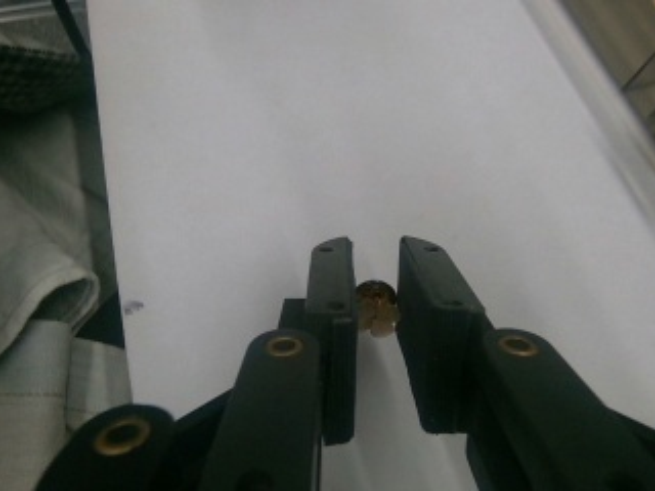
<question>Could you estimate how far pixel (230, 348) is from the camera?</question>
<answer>Around 121 mm.</answer>
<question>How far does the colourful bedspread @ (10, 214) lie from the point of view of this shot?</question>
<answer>Not in view.</answer>
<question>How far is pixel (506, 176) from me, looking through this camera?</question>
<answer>Around 146 mm.</answer>
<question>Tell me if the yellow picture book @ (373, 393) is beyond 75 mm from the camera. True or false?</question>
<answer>Not in view.</answer>
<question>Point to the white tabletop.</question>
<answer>(303, 123)</answer>
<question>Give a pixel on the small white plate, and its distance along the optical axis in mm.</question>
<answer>Not in view.</answer>
